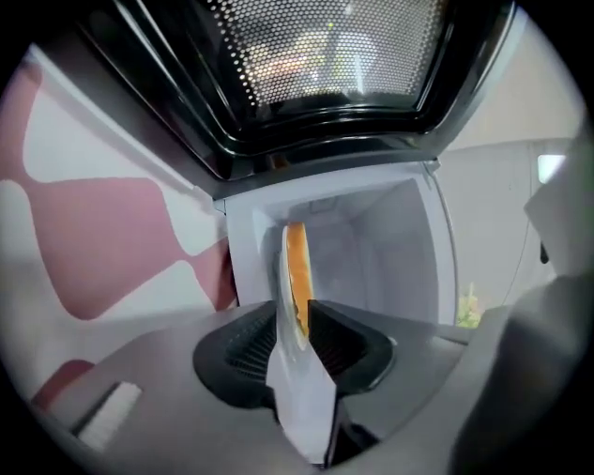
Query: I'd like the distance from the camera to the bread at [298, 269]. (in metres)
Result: Roughly 0.136 m.
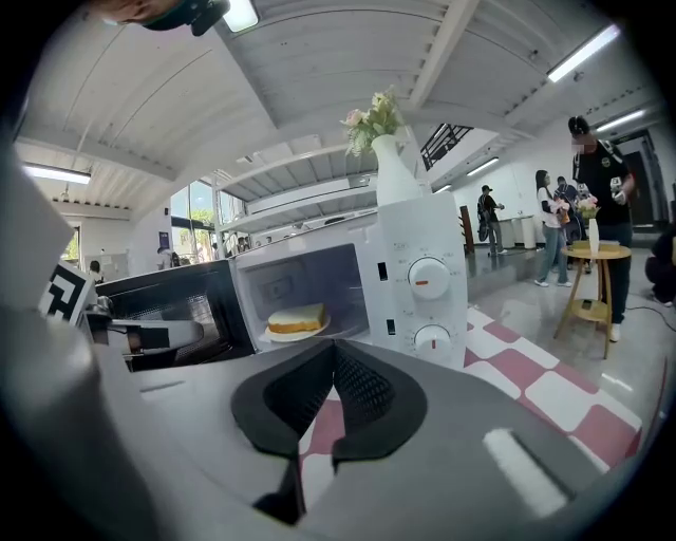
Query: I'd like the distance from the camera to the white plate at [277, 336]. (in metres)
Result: Roughly 0.308 m.
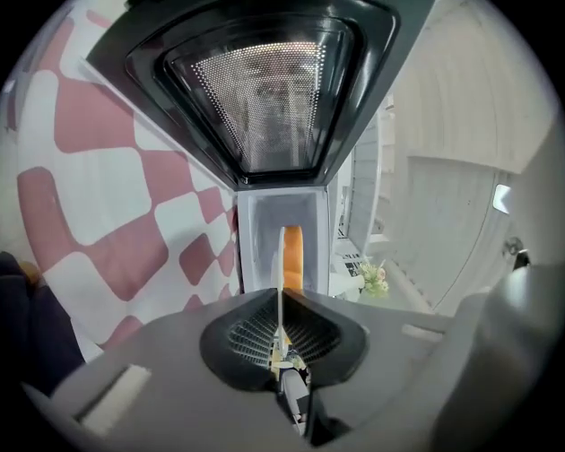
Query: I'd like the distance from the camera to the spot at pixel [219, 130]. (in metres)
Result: Roughly 0.142 m.
